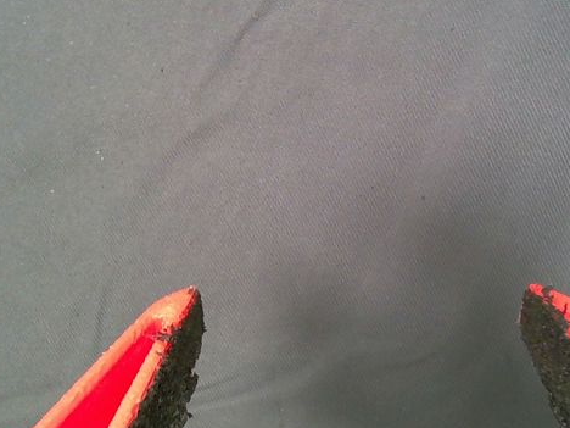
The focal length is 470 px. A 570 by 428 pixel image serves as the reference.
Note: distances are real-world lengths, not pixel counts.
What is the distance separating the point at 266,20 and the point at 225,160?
50 mm

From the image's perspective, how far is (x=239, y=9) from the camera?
0.515 ft

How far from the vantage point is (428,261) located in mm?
164

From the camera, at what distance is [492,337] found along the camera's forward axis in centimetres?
16.6

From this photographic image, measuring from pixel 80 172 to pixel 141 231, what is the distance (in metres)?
0.030

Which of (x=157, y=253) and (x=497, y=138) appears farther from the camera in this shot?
(x=157, y=253)

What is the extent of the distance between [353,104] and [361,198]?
0.032 m

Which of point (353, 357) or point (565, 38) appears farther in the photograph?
point (353, 357)

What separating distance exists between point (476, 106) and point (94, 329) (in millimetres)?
160

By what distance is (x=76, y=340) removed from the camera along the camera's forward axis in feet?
0.604

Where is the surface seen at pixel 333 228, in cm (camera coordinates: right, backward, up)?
(1.7, -16.6, -0.5)

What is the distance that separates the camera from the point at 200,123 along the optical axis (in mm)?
165

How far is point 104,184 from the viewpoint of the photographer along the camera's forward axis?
173 millimetres

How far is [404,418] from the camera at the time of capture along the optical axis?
0.574 ft

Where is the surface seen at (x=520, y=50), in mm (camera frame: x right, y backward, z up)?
(79, -149, 55)

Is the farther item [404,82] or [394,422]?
[394,422]

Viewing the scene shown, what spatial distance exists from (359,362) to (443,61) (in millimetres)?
111

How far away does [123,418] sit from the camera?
0.224 feet

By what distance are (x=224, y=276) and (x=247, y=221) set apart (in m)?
0.022

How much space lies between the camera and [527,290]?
0.090 m

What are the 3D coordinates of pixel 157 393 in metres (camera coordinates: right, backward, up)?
(-0.020, -0.075, -0.028)
